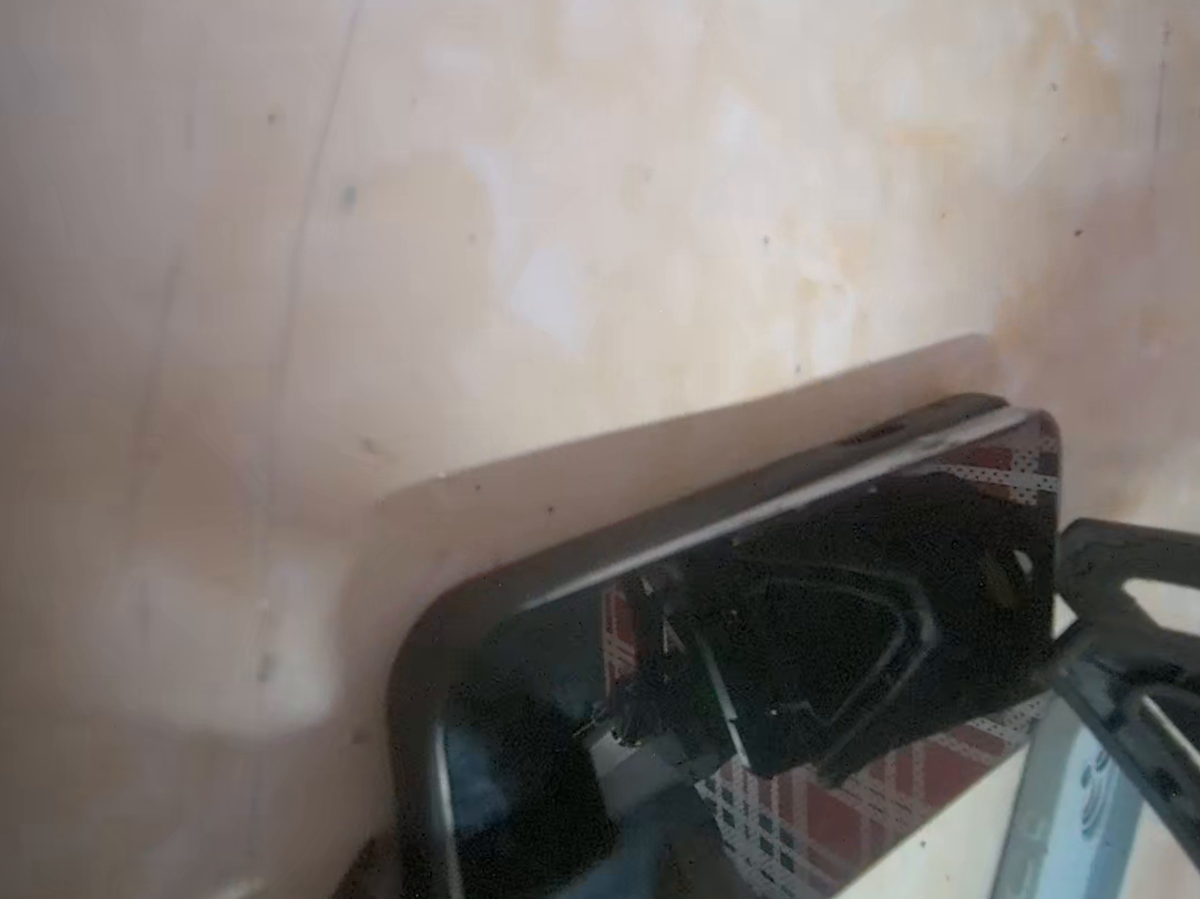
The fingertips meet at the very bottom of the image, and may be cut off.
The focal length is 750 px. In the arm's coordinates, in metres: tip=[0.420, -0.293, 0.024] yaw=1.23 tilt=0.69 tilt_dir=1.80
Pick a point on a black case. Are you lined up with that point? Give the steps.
Black case: pixel (409, 692)
Spot straight below the gripper: (518, 878)
Gap right in the image ~ -0.012 m
Gap up in the image ~ 0.024 m
Image right, in the arm's axes = (cos(yaw), sin(yaw)) = (cos(1.23), sin(1.23)) = (0.334, 0.942)
Image up, in the arm's axes = (-sin(yaw), cos(yaw)) = (-0.942, 0.334)
Move = gap right * image right + gap up * image up = -0.012 * (0.334, 0.942) + 0.024 * (-0.942, 0.334) = (-0.027, -0.003) m
Target = tip + move = (0.420, -0.293) + (-0.027, -0.003) = (0.393, -0.296) m
Length of the move = sqrt((-0.027)**2 + (-0.003)**2) = 0.027 m
Lined up (within 0.02 m)? 0.027 >= 0.02, so no
